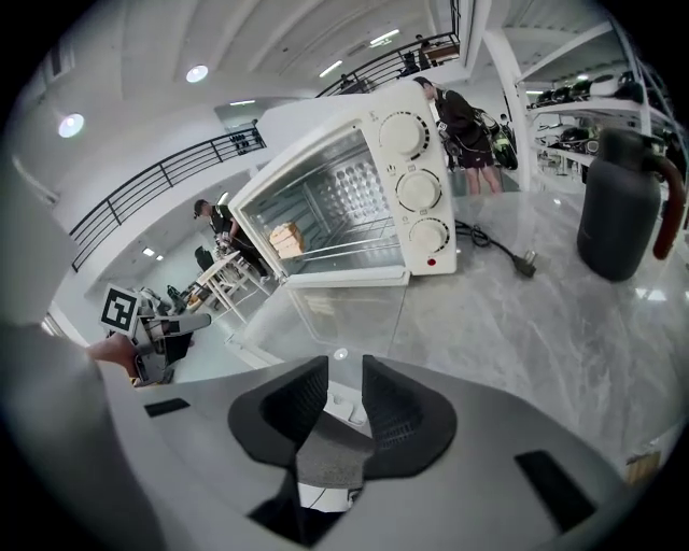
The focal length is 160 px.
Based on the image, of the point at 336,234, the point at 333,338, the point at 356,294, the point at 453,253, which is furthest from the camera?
the point at 336,234

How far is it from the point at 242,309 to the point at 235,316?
18.1 centimetres

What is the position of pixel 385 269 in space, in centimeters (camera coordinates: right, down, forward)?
(7.1, -1.4, 28.4)

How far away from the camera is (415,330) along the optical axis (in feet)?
0.684

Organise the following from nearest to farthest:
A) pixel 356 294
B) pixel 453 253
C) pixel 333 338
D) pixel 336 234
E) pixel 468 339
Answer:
pixel 468 339
pixel 453 253
pixel 333 338
pixel 356 294
pixel 336 234

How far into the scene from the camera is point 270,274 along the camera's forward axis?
2.746m

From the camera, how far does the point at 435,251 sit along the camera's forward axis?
210mm

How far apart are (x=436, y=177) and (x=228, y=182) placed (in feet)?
17.932

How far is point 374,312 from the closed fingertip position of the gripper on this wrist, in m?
0.166

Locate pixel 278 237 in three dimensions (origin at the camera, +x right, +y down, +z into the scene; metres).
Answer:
(-0.158, -0.094, 0.356)

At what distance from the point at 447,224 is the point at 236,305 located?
121.01 inches

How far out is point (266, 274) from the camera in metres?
2.673

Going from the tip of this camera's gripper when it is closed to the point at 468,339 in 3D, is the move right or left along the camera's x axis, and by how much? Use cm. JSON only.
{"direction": "right", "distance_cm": 15.8}

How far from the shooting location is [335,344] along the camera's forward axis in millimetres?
246

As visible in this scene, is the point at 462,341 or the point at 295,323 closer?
the point at 462,341

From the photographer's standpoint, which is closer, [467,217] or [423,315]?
[423,315]

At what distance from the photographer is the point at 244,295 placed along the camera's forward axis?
2571 mm

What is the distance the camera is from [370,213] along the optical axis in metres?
0.476

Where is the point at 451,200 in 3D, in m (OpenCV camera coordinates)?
(0.124, -0.090, 0.161)

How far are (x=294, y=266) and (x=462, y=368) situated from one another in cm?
43.3

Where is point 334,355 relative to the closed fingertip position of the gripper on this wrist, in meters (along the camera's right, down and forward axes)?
(-0.011, 0.065, 0.125)

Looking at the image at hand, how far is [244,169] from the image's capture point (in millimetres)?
3628

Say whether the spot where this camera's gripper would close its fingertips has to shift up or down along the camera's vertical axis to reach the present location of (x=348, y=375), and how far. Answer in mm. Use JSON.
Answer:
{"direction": "down", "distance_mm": 78}

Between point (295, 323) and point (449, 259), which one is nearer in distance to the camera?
point (449, 259)

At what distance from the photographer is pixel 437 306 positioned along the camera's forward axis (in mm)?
219

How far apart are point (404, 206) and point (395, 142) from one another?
75 mm

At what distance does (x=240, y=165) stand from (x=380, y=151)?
5.381 metres
